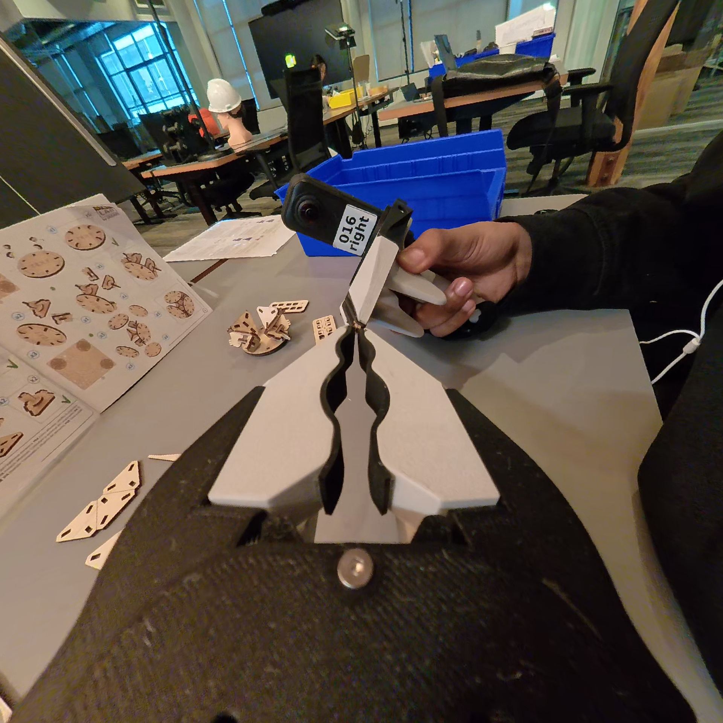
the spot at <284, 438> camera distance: 3 in
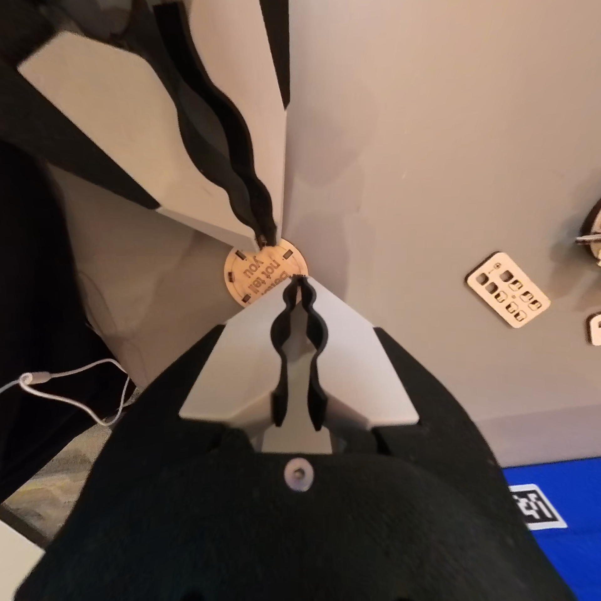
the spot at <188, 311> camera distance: 7 in
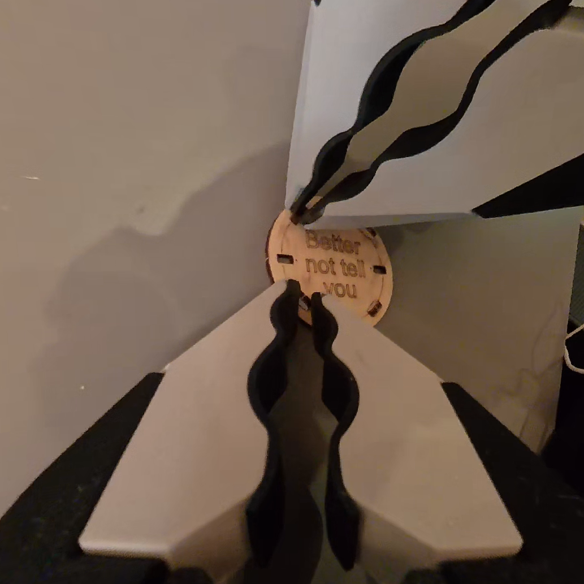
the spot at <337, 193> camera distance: 5 in
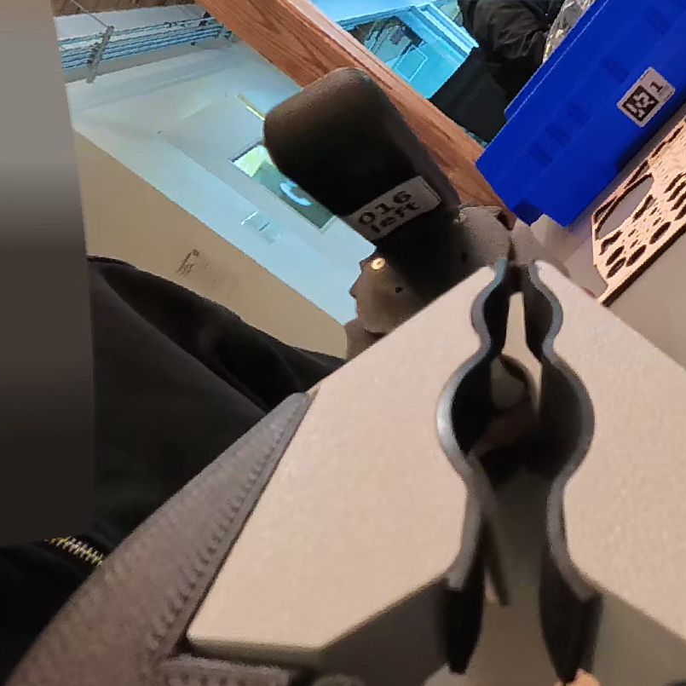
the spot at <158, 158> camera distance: 182 in
